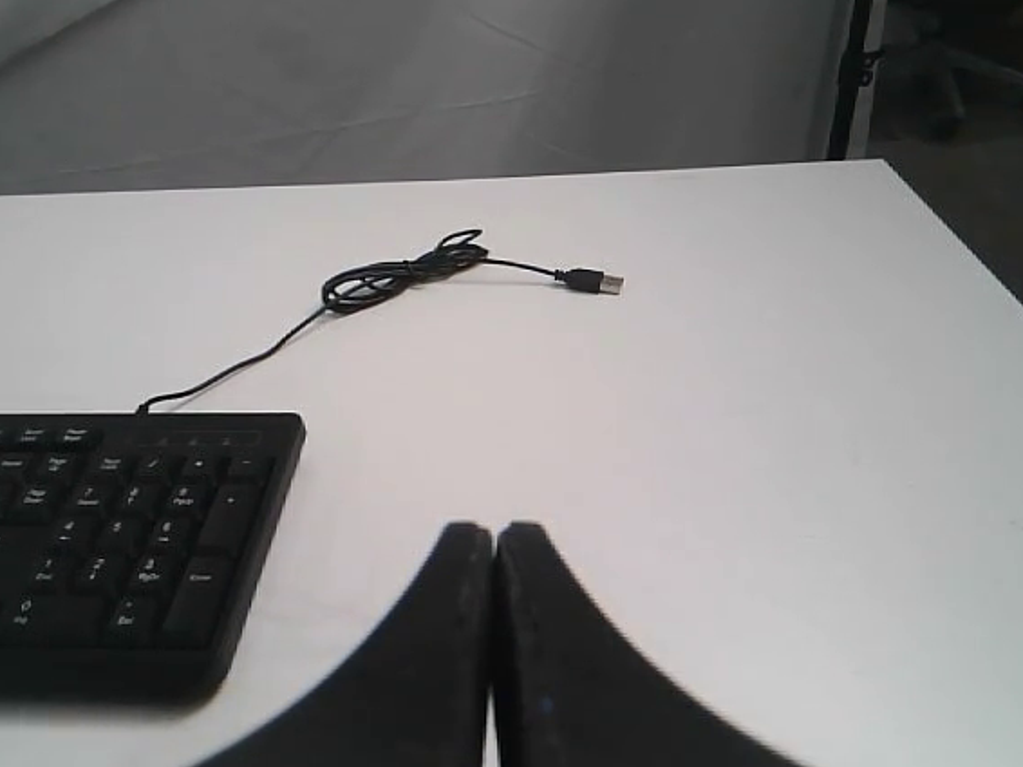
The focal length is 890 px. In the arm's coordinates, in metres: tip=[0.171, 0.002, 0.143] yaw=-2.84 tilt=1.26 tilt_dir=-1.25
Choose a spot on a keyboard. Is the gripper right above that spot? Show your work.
Keyboard: pixel (87, 547)
Going straight down, the gripper lands: below the image
Error right in the image ≈ -0.145 m
Error up in the image ≈ 0.139 m
Image right, in the arm's axes = (cos(yaw), sin(yaw)) = (cos(-2.84), sin(-2.84)) = (-0.955, -0.297)
Image up, in the arm's axes = (-sin(yaw), cos(yaw)) = (0.297, -0.955)
Move = error right × image right + error up × image up = -0.145 × (-0.955, -0.297) + 0.139 × (0.297, -0.955) = (0.180, -0.090) m
Goal = tip + move = (0.171, 0.002) + (0.180, -0.090) = (0.351, -0.088) m
Length of the move = √(0.180² + (-0.090)²) = 0.201 m
Lined up (within 0.02 m)? 0.201 ≥ 0.02, so no
